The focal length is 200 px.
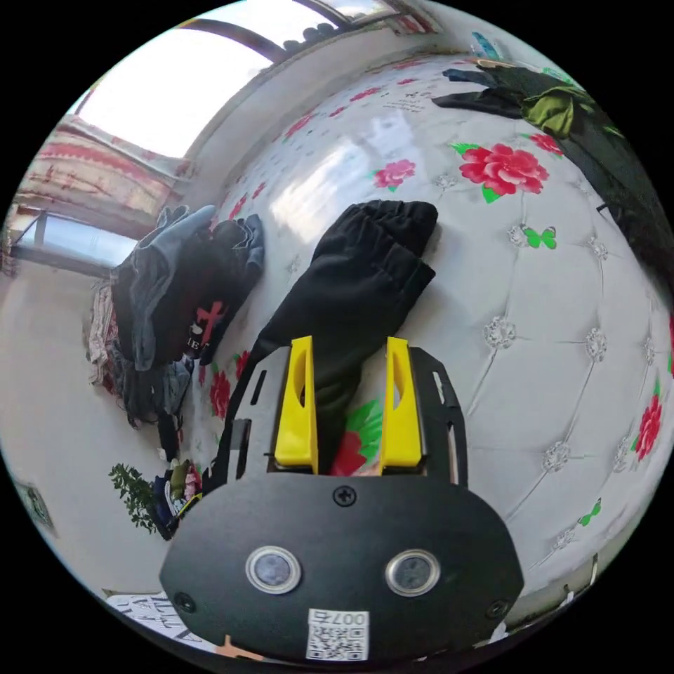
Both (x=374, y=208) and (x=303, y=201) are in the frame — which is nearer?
(x=374, y=208)

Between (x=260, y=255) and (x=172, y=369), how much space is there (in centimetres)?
62.0

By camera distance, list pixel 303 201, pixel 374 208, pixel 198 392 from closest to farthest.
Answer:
1. pixel 374 208
2. pixel 303 201
3. pixel 198 392

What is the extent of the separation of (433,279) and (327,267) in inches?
5.31

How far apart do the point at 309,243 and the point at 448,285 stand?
28.1cm

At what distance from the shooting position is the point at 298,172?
48.1 centimetres

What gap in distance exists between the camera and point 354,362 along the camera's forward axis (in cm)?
24.1

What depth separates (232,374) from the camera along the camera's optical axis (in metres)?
0.474

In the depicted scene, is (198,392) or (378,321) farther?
(198,392)

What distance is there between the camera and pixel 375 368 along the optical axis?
0.248 meters

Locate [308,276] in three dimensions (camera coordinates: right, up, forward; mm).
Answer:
(-35, 87, 255)

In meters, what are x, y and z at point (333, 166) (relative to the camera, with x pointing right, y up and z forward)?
(-0.002, 0.444, 0.384)

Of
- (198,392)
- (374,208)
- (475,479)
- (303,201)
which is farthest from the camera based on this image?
(198,392)

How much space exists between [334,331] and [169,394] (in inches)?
34.89

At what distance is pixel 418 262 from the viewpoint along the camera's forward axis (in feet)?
0.653

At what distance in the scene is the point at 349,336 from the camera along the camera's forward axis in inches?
9.48

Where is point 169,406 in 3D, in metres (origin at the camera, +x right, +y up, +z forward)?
(-0.786, -0.307, 0.710)

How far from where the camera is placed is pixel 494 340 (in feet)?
0.556

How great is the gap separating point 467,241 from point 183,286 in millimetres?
531

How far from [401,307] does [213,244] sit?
1.518 feet

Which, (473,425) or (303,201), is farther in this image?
(303,201)

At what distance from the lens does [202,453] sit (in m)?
0.577

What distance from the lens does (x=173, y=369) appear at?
0.647 meters
